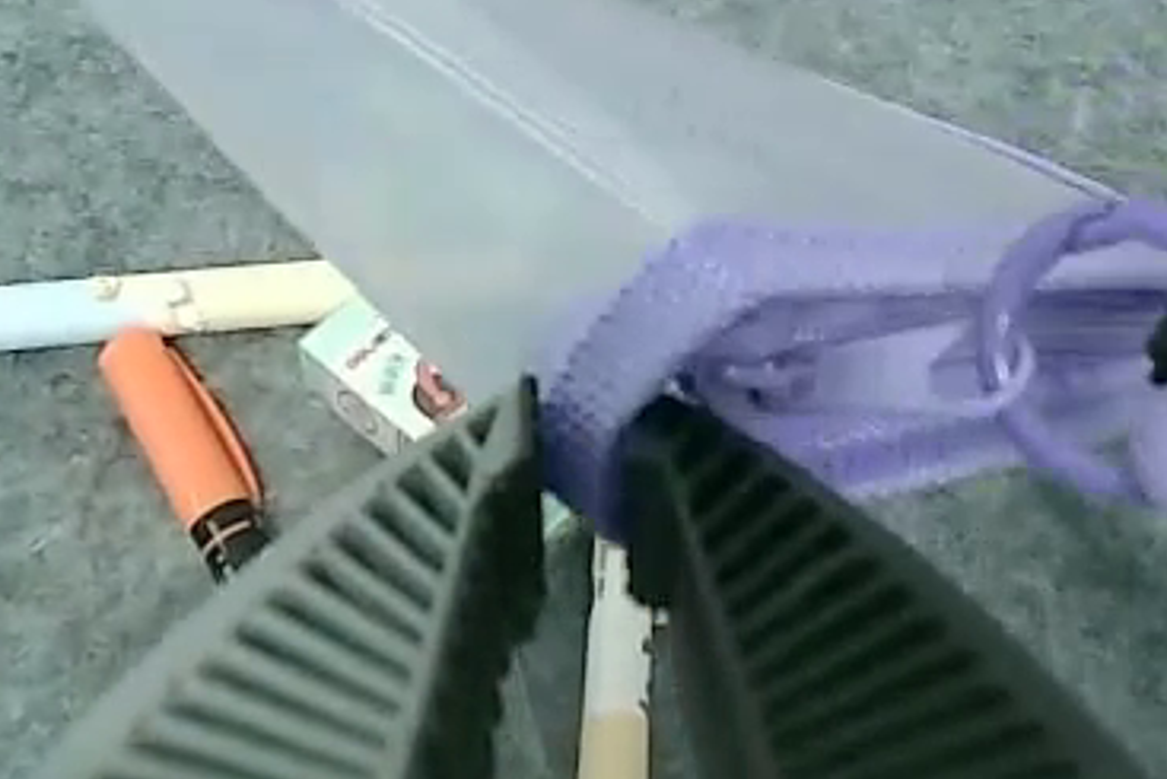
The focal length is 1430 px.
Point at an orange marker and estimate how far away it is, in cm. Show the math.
Location: (176, 434)
Endpoints: (151, 467), (234, 421)
Apparent size = √((234 - 151)² + (467 - 421)²) = 95 px
True size ≈ 1.6 cm
Depth = focal length · true size / apparent size = 1430 · 1.6 / 95 = 24.1 cm
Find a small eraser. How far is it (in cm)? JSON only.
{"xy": [370, 370], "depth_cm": 25.8}
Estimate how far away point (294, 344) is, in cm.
27.7
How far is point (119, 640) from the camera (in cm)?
23.9
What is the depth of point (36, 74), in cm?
30.9
